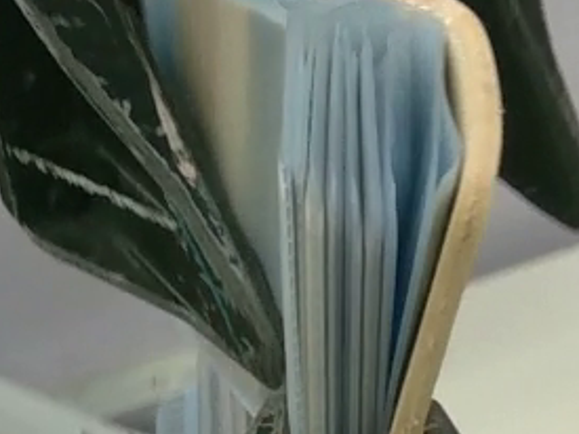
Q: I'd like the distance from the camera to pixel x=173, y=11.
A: Roughly 173 mm
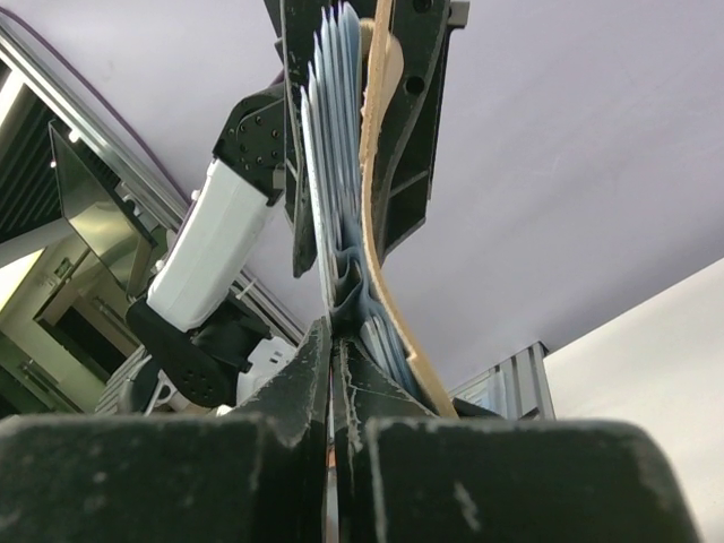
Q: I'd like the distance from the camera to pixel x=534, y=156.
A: Roughly 635 mm
